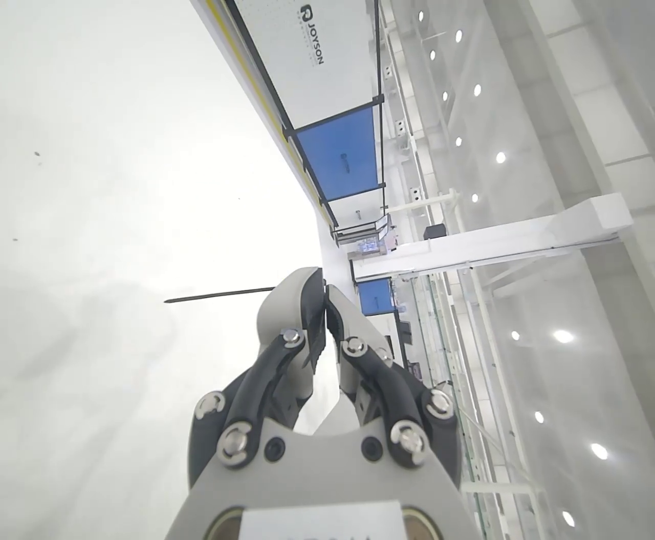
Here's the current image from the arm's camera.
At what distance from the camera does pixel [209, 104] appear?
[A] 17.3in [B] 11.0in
[B]
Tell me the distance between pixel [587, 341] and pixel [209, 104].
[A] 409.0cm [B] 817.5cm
[A]
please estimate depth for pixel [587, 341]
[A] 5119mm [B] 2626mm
[B]
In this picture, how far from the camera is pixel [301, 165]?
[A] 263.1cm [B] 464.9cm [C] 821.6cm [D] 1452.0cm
[A]
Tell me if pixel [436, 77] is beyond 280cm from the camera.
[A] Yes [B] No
[A]
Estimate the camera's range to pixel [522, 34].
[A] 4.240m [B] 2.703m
[B]
